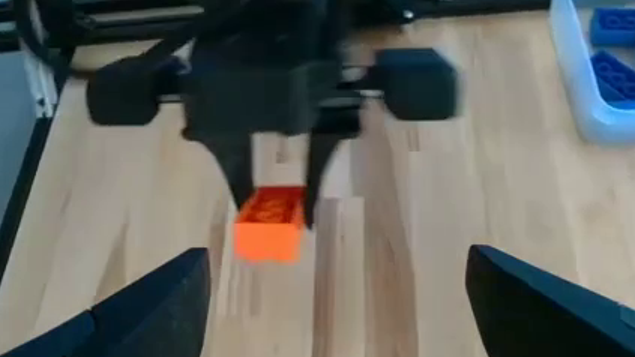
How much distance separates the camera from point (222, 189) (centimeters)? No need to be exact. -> About 49 centimeters.
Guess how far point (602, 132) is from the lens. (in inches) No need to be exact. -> Maybe 18 inches.
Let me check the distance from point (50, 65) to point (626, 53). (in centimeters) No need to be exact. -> Around 65 centimeters.
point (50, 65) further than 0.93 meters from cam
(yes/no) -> No.
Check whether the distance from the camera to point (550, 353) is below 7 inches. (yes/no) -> Yes.
